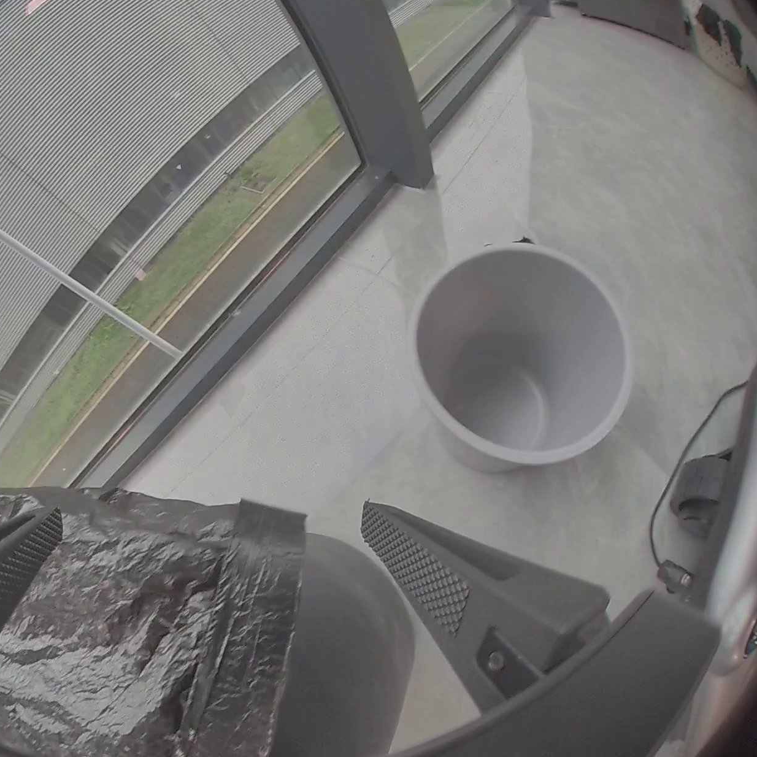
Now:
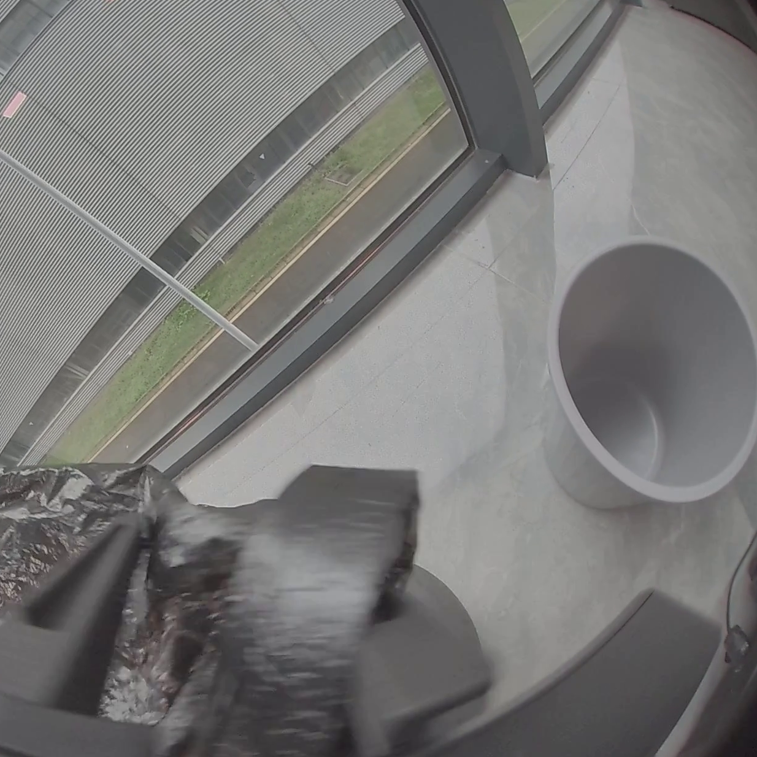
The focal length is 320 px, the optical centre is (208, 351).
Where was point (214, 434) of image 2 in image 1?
[143, 446]
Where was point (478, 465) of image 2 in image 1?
[377, 447]
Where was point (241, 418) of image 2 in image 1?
[166, 428]
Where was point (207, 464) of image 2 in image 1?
[140, 476]
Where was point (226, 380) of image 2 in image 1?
[149, 394]
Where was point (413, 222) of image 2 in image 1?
[310, 237]
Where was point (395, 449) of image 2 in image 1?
[305, 441]
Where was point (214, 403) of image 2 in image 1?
[140, 417]
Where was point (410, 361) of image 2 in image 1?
[311, 362]
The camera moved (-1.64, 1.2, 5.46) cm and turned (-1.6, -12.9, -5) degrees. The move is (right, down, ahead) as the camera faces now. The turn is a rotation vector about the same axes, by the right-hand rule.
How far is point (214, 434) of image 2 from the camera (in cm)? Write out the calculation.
Match in image 1: (143, 446)
Lens distortion: small
Without the rotation = (143, 446) rotated by (1.6, 12.9, 5) degrees = (209, 432)
Shift in x = 209 - 214 = -5 px, too small to triangulate
Depth ≈ 70.9 cm
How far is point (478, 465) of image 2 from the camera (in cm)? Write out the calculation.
Match in image 1: (377, 447)
Lens distortion: too large to triangulate
Depth ≈ 34.8 cm
